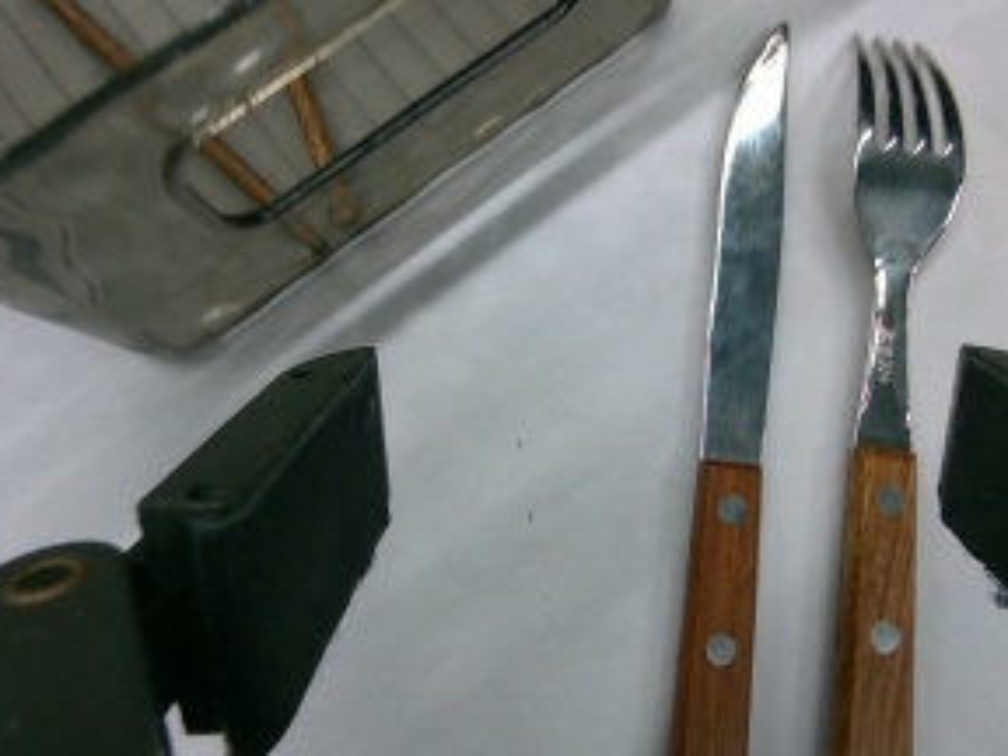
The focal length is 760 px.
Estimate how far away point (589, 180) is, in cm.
18.0
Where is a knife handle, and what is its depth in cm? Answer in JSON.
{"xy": [715, 649], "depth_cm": 15.0}
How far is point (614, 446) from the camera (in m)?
0.17
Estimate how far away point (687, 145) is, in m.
0.18
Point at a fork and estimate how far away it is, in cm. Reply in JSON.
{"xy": [911, 148], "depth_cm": 17.0}
